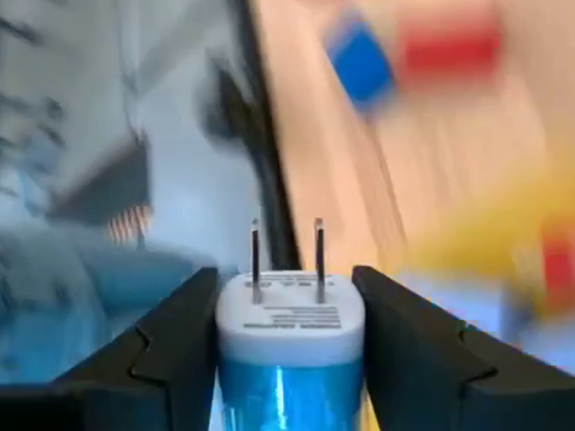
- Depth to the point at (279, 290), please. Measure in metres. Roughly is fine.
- Around 0.10 m.
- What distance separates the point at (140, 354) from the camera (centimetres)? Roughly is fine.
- Roughly 6 cm.
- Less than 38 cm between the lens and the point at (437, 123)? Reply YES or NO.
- YES
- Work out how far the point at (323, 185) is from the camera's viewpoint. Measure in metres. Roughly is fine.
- Looks like 0.36 m.
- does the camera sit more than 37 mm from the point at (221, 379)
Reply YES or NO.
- YES
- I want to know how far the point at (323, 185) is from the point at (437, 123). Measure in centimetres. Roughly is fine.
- roughly 10 cm
